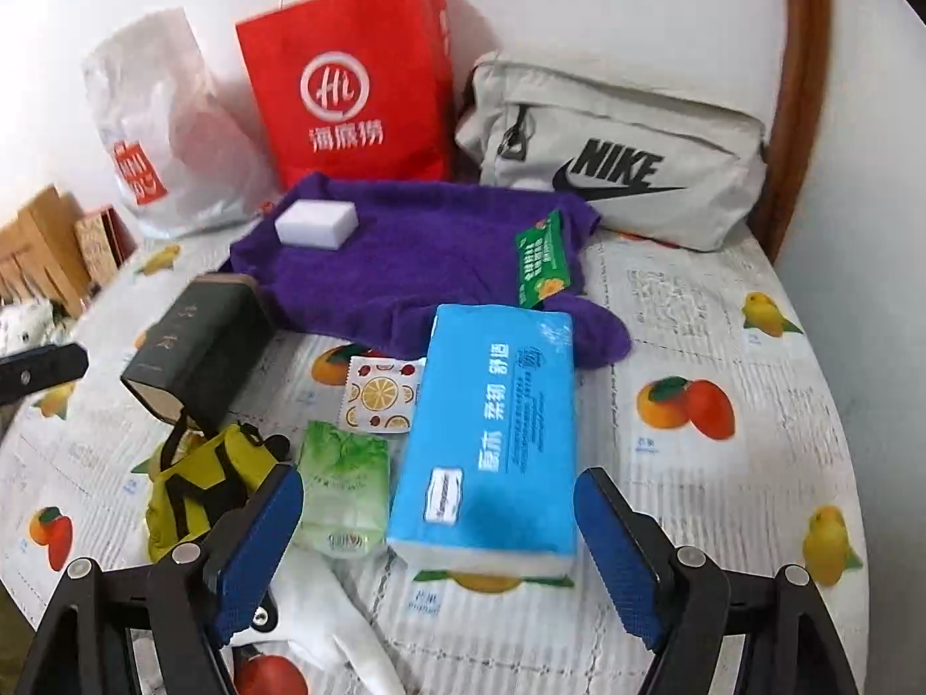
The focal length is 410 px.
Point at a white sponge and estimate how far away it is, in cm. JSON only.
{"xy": [316, 223], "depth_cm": 40.2}
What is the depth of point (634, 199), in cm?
36.6
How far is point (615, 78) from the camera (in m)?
0.320
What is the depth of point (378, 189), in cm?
44.4
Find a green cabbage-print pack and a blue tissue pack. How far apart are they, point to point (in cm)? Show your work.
Green cabbage-print pack: pixel (345, 489), depth ≈ 21.7 cm
Blue tissue pack: pixel (491, 436), depth ≈ 19.7 cm
Gap in the image plane ≈ 8.5 cm
Depth gap = 21.7 − 19.7 = 2.0 cm
Distance = √(gap in the image plane² + depth gap²) = √(8.5² + 2.0²) = 8.7 cm
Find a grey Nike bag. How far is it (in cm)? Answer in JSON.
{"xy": [617, 157], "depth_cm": 34.7}
